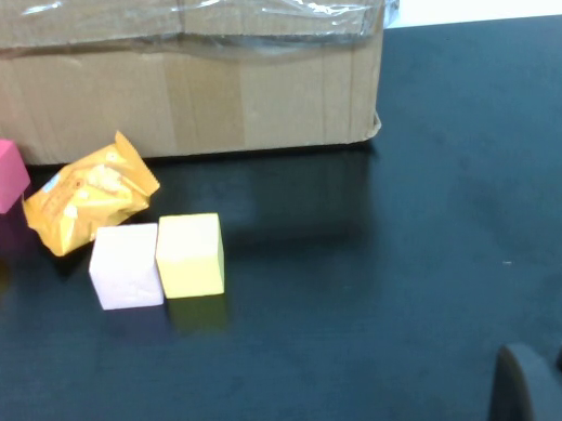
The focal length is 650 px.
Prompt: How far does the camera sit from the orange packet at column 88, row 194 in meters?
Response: About 0.430 meters.

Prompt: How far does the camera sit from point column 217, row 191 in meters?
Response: About 0.471 meters.

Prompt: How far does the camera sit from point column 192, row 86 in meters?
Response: About 0.459 meters.

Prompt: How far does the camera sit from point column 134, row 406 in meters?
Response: About 0.343 meters.

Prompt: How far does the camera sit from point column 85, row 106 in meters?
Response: About 0.465 meters.

